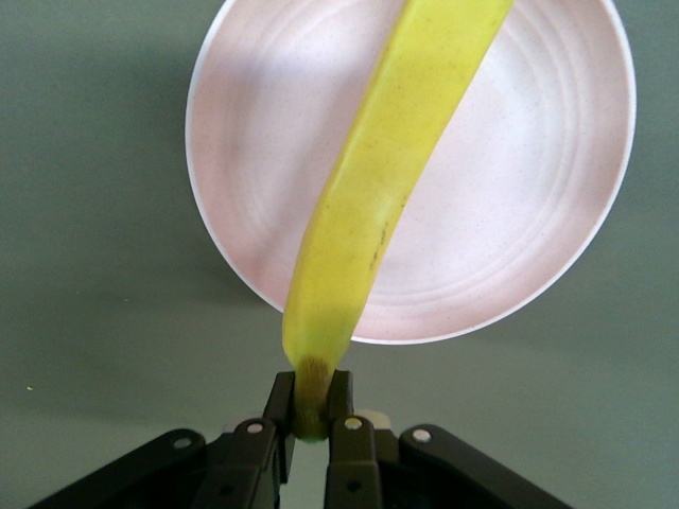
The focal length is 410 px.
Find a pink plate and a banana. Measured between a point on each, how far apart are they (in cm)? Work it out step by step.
Pink plate: pixel (515, 193), depth ~ 20.3 cm
Banana: pixel (439, 39), depth ~ 12.5 cm
Difference in the image plane ~ 6.6 cm
Depth difference = 20.3 - 12.5 = 7.8 cm
Total distance = sqrt(difference in the image plane**2 + depth difference**2) = sqrt(6.6**2 + 7.8**2) = 10.2 cm
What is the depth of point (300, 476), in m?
0.317
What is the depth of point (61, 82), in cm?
19.7
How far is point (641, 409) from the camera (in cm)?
27.3
